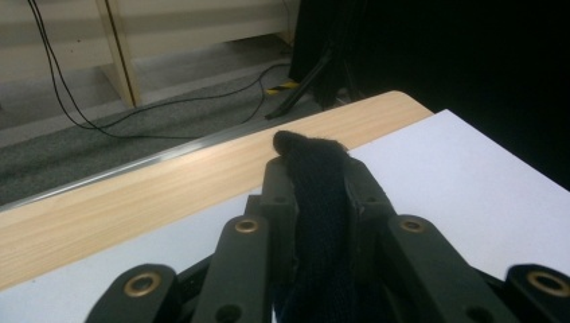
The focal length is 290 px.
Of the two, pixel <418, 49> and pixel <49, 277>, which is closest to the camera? pixel <49, 277>
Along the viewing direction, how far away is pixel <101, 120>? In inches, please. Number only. 51
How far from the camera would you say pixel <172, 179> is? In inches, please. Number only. 14
